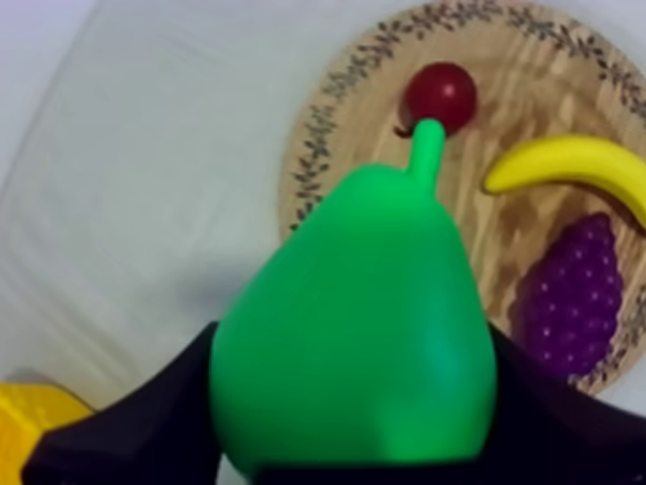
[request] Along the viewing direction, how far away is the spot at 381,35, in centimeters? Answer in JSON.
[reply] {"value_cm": 35.3}
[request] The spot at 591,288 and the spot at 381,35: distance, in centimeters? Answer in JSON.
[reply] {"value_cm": 23.8}
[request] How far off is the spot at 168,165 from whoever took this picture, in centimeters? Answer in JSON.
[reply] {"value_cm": 39.9}
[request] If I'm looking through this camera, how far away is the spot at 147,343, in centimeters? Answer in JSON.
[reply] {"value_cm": 40.6}
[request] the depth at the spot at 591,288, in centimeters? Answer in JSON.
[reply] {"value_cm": 29.9}
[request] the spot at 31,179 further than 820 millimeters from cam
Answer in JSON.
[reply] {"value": false}
